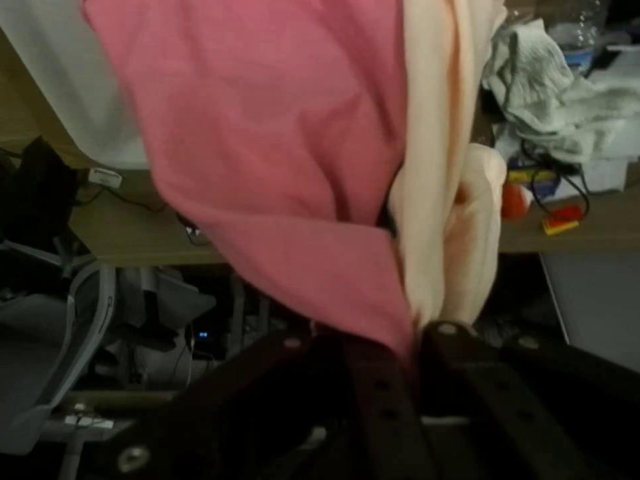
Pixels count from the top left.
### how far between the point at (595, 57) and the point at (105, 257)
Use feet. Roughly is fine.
4ft

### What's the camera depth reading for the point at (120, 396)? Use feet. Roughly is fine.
8ft

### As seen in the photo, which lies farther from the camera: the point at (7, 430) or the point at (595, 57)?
the point at (7, 430)

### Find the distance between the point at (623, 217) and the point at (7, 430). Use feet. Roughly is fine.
8ft

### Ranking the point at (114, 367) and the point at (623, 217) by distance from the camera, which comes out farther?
the point at (114, 367)

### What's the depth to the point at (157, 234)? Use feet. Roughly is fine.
4ft

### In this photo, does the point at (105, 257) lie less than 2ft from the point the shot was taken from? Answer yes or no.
no

